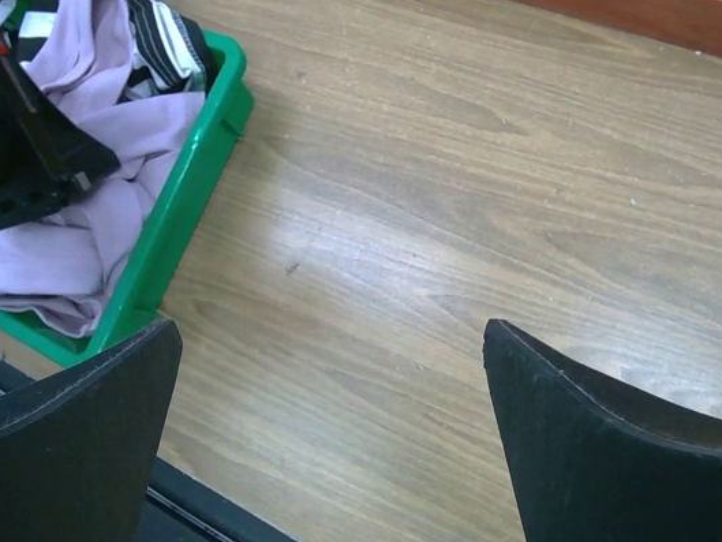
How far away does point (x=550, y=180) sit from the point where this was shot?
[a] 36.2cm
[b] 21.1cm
a
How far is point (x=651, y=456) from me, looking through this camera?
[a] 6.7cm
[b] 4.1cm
a
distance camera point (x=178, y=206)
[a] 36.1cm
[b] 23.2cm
a
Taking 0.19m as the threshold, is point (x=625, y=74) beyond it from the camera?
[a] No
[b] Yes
b
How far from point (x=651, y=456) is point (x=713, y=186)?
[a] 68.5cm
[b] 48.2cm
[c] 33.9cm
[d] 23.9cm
c
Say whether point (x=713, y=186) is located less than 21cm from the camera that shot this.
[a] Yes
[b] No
b
